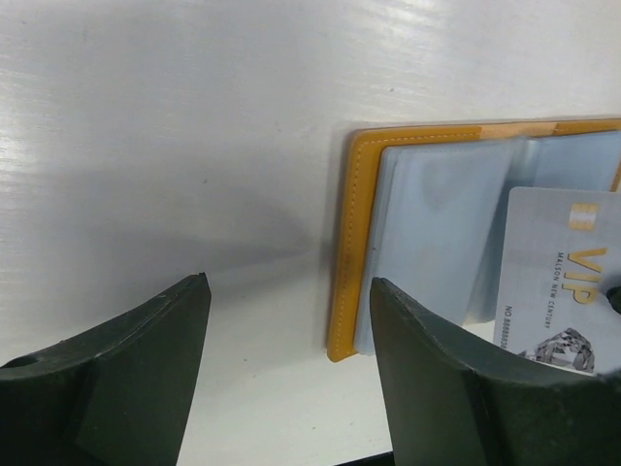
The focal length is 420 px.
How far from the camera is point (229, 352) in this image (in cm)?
17.2

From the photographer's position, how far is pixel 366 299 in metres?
0.177

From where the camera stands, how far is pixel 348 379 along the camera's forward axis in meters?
0.210

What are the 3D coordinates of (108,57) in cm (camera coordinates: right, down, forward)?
(-5.3, -4.6, 11.0)

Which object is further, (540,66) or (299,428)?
(299,428)

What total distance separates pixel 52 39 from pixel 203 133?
0.144ft

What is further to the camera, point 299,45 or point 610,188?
point 610,188

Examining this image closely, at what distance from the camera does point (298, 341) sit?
0.604ft

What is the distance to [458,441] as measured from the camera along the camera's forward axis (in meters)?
0.064

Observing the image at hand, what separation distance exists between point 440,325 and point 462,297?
0.358ft

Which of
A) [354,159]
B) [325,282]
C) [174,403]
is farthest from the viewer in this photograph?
[325,282]

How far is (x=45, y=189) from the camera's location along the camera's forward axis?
0.386 ft

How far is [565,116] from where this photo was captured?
7.36 inches

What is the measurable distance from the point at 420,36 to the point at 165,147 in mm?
92

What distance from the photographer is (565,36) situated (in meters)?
0.167

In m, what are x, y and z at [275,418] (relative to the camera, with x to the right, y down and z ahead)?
(-0.017, 0.090, 0.201)

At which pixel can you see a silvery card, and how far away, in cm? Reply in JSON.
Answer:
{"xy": [580, 282], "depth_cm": 17.6}
